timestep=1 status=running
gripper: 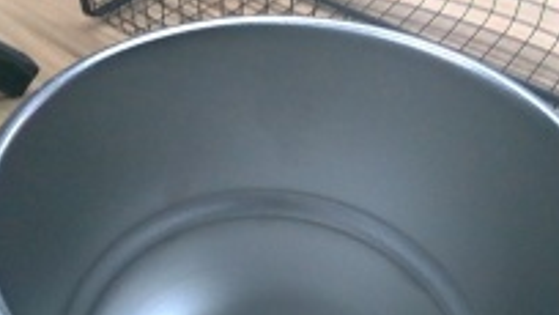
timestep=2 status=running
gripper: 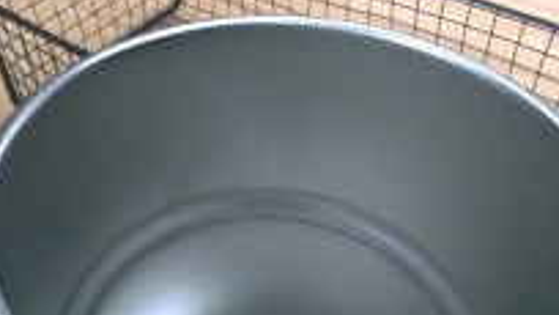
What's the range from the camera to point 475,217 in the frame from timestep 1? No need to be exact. 10 centimeters
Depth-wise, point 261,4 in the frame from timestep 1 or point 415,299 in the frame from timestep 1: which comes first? point 415,299 in the frame from timestep 1
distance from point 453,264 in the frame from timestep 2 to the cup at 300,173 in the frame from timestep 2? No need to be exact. 3 centimeters
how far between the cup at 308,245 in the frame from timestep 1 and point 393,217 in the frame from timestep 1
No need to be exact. 2 centimeters
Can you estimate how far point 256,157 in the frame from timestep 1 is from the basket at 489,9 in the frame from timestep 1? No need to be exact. 31 centimeters
